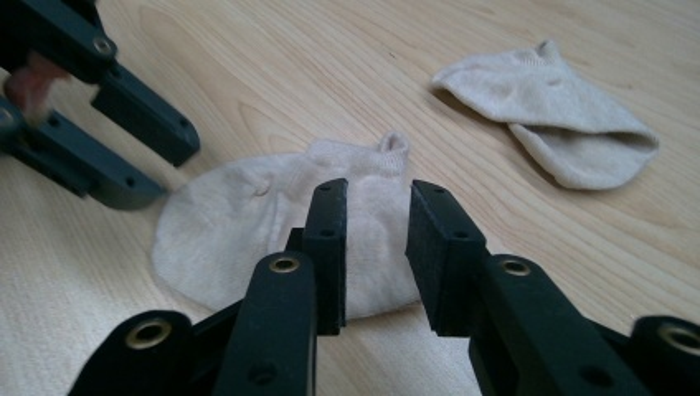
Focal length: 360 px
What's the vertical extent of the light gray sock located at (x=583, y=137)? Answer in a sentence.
The light gray sock located at (x=583, y=137) rises 2.2 centimeters from the work surface.
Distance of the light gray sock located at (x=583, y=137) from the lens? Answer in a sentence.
The light gray sock located at (x=583, y=137) has a depth from the camera of 19.0 centimeters.
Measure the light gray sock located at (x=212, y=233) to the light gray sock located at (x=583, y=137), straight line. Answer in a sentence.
The light gray sock located at (x=212, y=233) and the light gray sock located at (x=583, y=137) are 19.3 centimeters apart.
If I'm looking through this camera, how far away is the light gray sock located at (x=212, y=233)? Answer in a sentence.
Relative to the camera, the light gray sock located at (x=212, y=233) sits at a depth of 14.8 centimeters.
